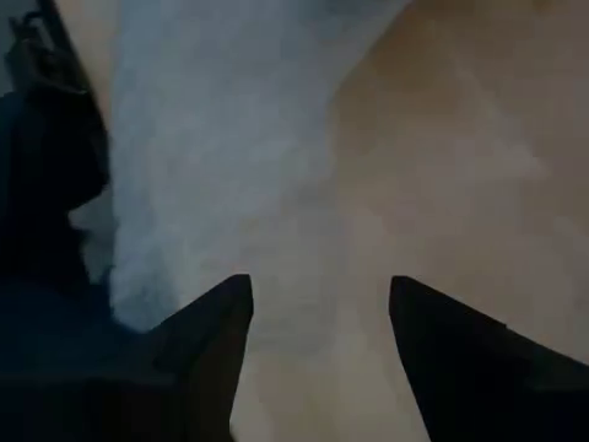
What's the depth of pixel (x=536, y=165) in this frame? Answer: Approx. 0.214 meters
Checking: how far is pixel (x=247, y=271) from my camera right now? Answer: Approx. 0.276 meters
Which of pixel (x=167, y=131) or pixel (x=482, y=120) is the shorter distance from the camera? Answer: Pixel (x=482, y=120)
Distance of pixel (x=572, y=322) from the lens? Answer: Approx. 0.204 meters
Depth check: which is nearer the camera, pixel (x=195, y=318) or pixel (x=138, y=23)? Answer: Pixel (x=195, y=318)
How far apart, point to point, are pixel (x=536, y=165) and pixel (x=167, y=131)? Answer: Approx. 0.251 meters
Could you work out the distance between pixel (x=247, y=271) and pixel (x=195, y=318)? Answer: Approx. 0.201 meters
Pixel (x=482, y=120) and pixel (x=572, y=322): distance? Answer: Approx. 0.115 meters
